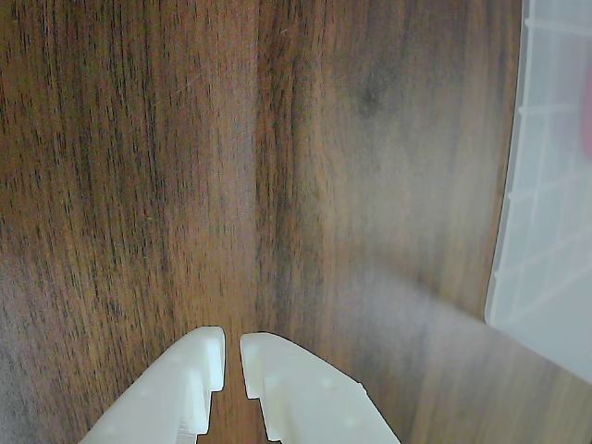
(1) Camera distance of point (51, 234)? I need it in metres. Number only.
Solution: 0.135
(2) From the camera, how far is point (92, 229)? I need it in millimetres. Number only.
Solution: 142
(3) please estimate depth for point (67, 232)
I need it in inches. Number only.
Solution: 5.4
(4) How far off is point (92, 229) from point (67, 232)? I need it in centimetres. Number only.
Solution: 1.0
